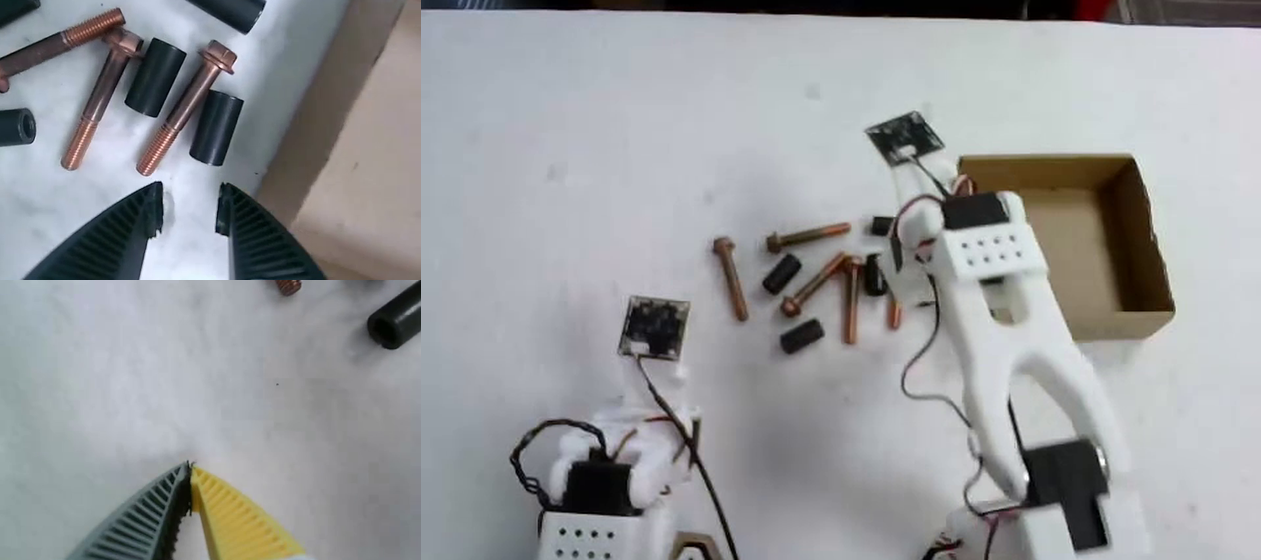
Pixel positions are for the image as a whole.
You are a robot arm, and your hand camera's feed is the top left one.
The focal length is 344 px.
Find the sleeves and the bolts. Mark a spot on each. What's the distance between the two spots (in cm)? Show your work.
Sleeves: pixel (154, 78), depth ≈ 15.6 cm
Bolts: pixel (99, 101), depth ≈ 16.3 cm
Gap across the image ≈ 2.9 cm
Depth gap = 16.3 − 15.6 = 0.7 cm
Distance = √(gap across the image² + depth gap²) = √(2.9² + 0.7²) = 3.0 cm
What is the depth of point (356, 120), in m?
0.172
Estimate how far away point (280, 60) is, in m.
0.169
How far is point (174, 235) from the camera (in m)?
0.189
